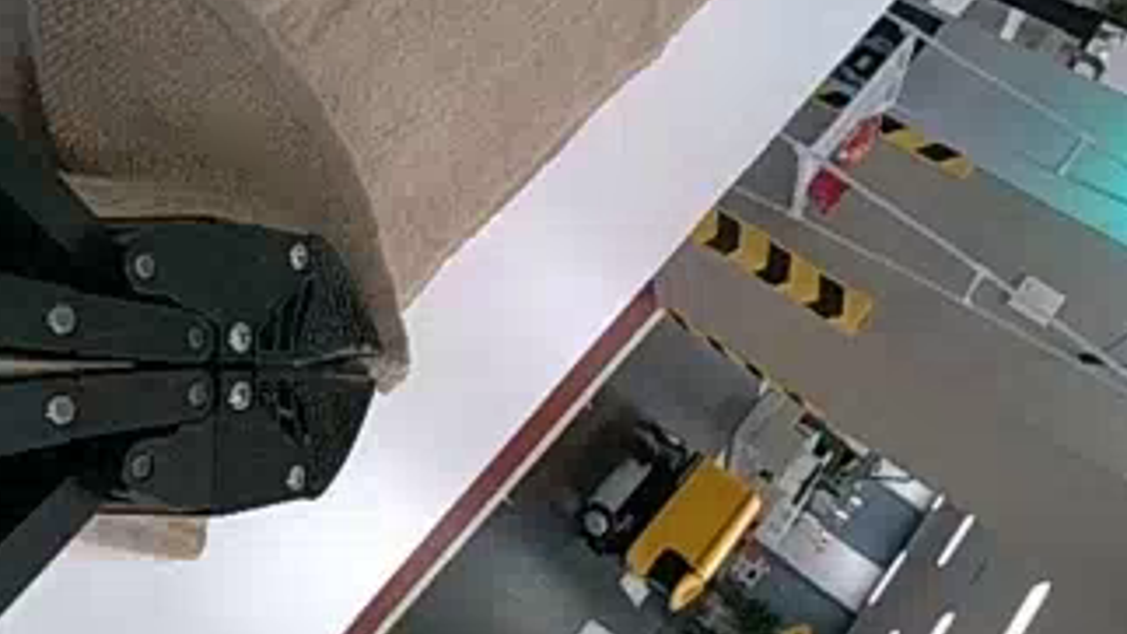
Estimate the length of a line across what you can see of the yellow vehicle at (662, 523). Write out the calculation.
Physical size ≈ 70.9 cm
Edges: (631, 569), (707, 460)
Apparent size = √((707 - 631)² + (569 - 460)²) = 133 px
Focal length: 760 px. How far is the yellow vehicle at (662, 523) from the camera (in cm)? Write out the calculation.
Depth = focal length × physical size / apparent size = 760 × 70.9 / 133 = 405.1 cm
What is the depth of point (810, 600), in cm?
1367.4
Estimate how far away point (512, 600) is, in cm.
416.0
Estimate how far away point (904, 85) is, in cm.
248.9
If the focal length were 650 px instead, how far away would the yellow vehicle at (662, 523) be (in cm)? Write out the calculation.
Depth = focal length × physical size / apparent size = 650 × 70.9 / 133 = 346.5 cm
